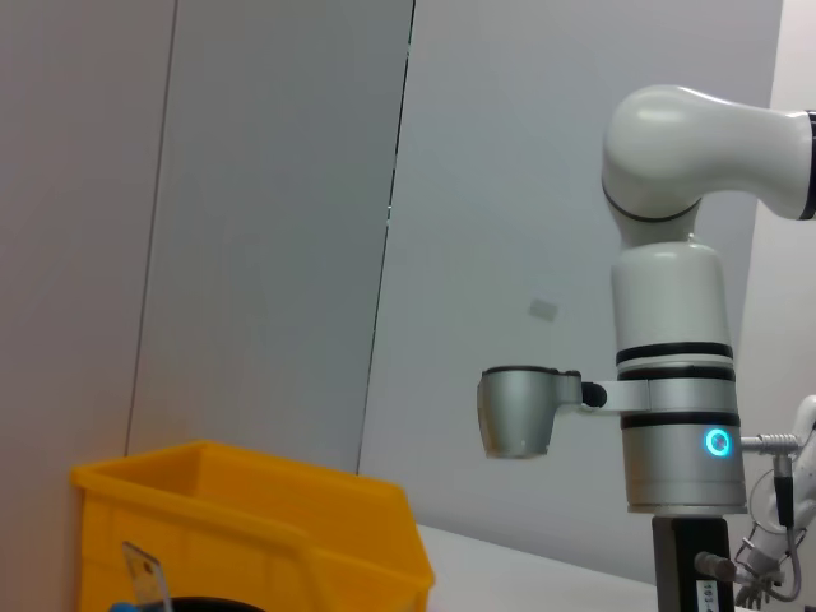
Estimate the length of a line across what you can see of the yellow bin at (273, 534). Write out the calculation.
Actual size ≈ 22.8 cm
Opposite edges: (82, 527), (415, 527)
Apparent size = 415 − 82 = 333 px
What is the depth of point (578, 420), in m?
0.863
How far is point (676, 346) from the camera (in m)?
0.490
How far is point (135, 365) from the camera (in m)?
0.566
